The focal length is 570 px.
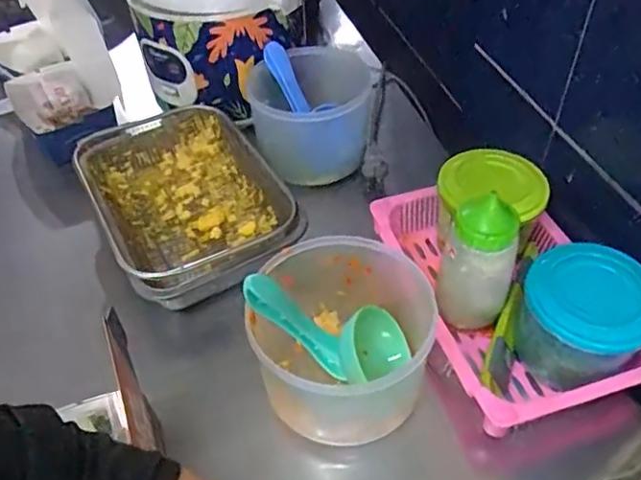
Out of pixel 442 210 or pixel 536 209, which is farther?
pixel 442 210

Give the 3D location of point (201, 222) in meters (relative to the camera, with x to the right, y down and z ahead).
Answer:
(-0.155, -0.022, 0.743)

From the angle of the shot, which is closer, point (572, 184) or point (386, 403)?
point (386, 403)

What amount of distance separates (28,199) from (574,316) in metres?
0.941

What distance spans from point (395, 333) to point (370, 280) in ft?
0.214

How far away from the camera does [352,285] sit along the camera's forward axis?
620 mm

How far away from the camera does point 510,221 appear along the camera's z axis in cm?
54.0

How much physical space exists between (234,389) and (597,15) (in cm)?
53.3

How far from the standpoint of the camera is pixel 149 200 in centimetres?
79.0

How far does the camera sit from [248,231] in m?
0.734

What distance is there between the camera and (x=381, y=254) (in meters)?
0.573

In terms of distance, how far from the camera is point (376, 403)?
1.790 feet

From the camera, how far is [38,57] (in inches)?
44.26

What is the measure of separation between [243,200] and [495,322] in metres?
0.352

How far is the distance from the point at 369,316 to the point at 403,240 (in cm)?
16.9

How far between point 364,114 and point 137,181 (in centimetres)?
33.3

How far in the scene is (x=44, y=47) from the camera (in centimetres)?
110.2

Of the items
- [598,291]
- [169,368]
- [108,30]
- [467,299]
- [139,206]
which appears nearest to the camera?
[598,291]

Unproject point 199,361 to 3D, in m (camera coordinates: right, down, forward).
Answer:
(-0.139, 0.139, 0.652)

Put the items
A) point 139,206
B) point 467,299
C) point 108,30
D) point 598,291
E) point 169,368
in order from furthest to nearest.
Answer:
point 108,30 → point 139,206 → point 169,368 → point 467,299 → point 598,291

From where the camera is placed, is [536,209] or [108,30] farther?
[108,30]

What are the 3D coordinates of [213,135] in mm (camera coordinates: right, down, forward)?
(-156, -153, 836)

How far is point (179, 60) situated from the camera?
0.821 metres
